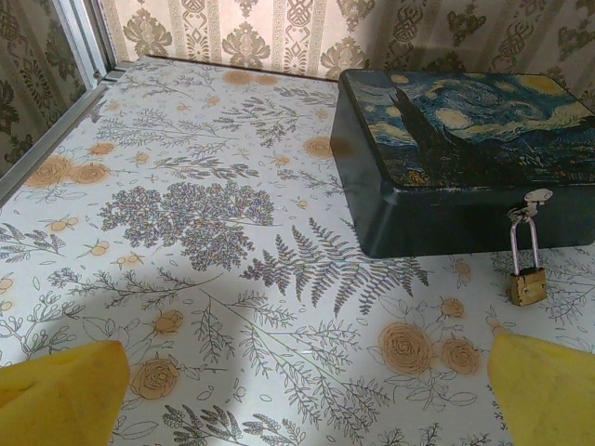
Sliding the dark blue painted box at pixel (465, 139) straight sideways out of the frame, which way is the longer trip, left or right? Left
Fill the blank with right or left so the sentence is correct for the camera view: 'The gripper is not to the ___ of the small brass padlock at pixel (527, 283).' Right
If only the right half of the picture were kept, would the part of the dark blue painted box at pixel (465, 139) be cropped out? No
